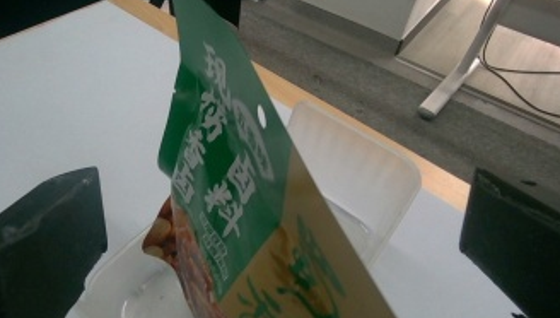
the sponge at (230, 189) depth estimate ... sponge not visible
the spot at pixel (449, 53) to the spot at pixel (366, 17) dist ... 0.43 metres
the spot at pixel (139, 19) to the pouch at (248, 211) straight line ... 0.51 metres
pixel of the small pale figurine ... small pale figurine not visible
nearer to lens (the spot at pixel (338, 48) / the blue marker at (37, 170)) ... blue marker not visible
measured depth of the spot at pixel (221, 159) ... 0.18 metres
